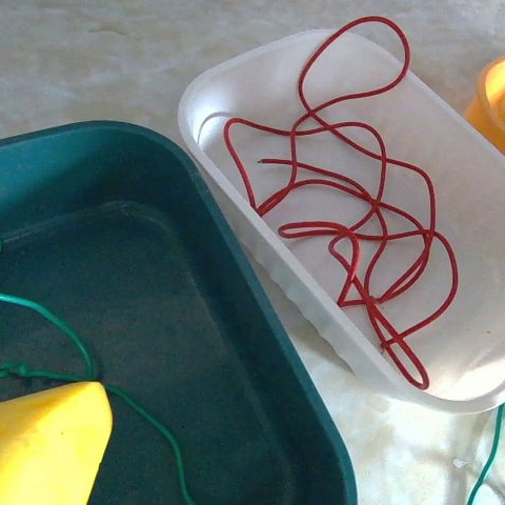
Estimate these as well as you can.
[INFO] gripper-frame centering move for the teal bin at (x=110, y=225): 12.2 cm to the left, 2.2 cm down.
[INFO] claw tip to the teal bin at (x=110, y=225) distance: 20.7 cm.
